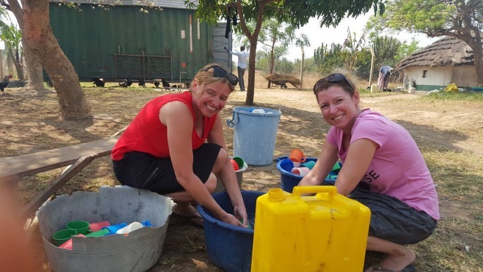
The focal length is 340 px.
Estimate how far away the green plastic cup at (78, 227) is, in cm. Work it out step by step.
Edge pixels: (66, 224), (89, 228)
Physical size ≈ 13.9 cm
Apparent size = √((89 − 66)² + (228 − 224)²) = 23 px
Distance from the camera = focal length × physical size ÷ apparent size = 340 × 13.9 ÷ 23 = 205.5 cm
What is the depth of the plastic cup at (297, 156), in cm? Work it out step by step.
Edge pixels: (288, 156), (305, 156)
Physical size ≈ 15.1 cm
Apparent size = 305 − 288 = 17 px
Distance from the camera = focal length × physical size ÷ apparent size = 340 × 15.1 ÷ 17 = 302.0 cm
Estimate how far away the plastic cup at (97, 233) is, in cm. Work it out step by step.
Edge pixels: (86, 236), (108, 228)
Physical size ≈ 13.1 cm
Apparent size = √((108 − 86)² + (236 − 228)²) = 23 px
Distance from the camera = focal length × physical size ÷ apparent size = 340 × 13.1 ÷ 23 = 193.7 cm
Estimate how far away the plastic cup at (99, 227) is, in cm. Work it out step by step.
Edge pixels: (89, 227), (110, 224)
Physical size ≈ 13.2 cm
Apparent size = √((110 − 89)² + (227 − 224)²) = 21 px
Distance from the camera = focal length × physical size ÷ apparent size = 340 × 13.2 ÷ 21 = 213.7 cm
